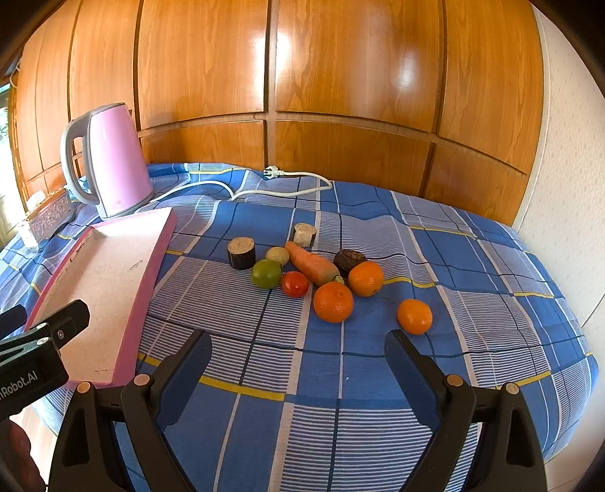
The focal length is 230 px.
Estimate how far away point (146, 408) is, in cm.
5.1
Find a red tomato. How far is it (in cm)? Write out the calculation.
Pixel: (295, 284)
Opposite edges: (281, 284), (309, 284)
Apparent span = 309 - 281 = 28 px
Real span: about 2.9 cm
Distance from the camera = focal length * real span / apparent span = 230 * 2.9 / 28 = 23.8 cm
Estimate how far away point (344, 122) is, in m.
0.442
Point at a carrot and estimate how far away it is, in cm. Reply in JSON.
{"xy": [314, 265], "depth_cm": 26.0}
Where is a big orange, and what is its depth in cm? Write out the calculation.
Pixel: (332, 299)
Opposite edges: (333, 281), (333, 322)
Apparent span = 322 - 281 = 41 px
Real span: about 4.0 cm
Distance from the camera = focal length * real span / apparent span = 230 * 4.0 / 41 = 22.4 cm
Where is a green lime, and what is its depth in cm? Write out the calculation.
Pixel: (265, 274)
Opposite edges: (251, 271), (281, 277)
Apparent span = sqrt((281 - 251)^2 + (277 - 271)^2) = 31 px
Real span: about 3.3 cm
Distance from the camera = focal length * real span / apparent span = 230 * 3.3 / 31 = 24.5 cm
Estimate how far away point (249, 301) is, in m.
0.240
